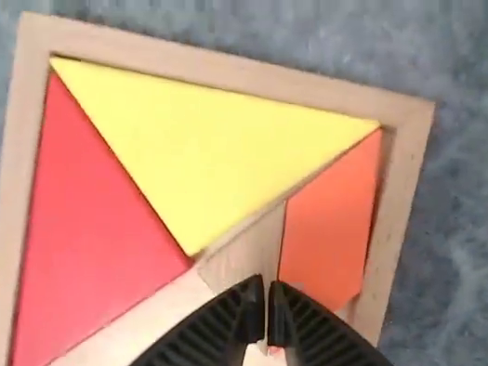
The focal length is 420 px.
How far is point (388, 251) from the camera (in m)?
0.126
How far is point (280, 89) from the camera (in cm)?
12.0
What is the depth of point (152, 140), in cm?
12.1
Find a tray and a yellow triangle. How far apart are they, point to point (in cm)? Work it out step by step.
Tray: at (243, 72), depth ≈ 11.9 cm
Yellow triangle: at (205, 149), depth ≈ 12.1 cm
Offset across the image ≈ 2.4 cm
Depth offset = 12.1 - 11.9 = 0.2 cm
Distance = sqrt(offset across the image^2 + depth offset^2) = sqrt(2.4^2 + 0.2^2) = 2.4 cm
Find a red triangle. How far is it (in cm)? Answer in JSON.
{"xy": [85, 232], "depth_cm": 12.4}
